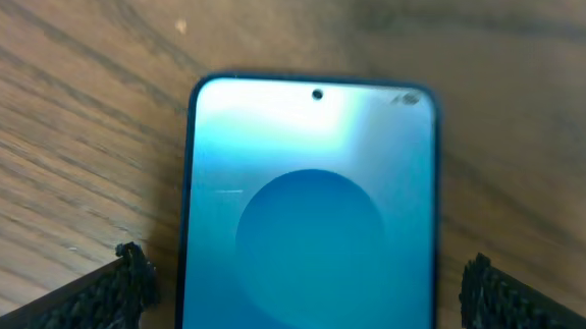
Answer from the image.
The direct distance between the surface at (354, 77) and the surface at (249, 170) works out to 46 mm.
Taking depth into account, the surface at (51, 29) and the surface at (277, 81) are 74 mm apart.
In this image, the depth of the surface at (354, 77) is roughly 109 mm.
